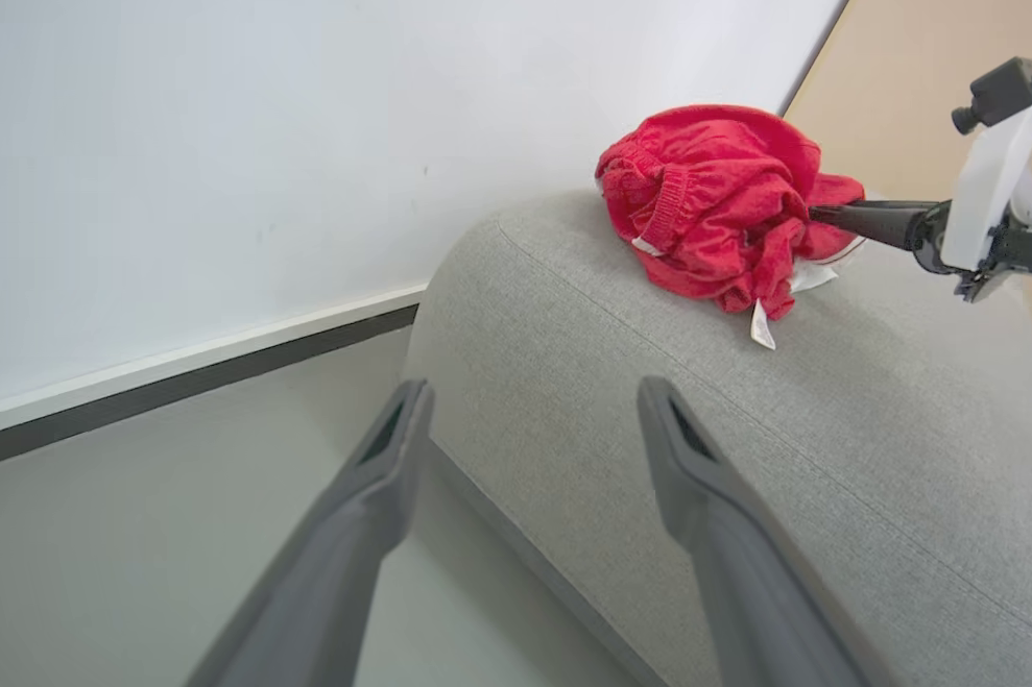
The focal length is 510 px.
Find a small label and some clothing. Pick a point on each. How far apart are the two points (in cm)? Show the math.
Small label: pixel (761, 325), depth ~ 36.7 cm
Clothing: pixel (720, 206), depth ~ 36.5 cm
Difference in the image plane ~ 9.1 cm
Depth difference = 36.7 - 36.5 = 0.2 cm
Total distance = sqrt(difference in the image plane**2 + depth difference**2) = sqrt(9.1**2 + 0.2**2) = 9.1 cm
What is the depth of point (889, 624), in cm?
28.8
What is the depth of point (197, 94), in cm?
41.7
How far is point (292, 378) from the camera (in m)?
0.659
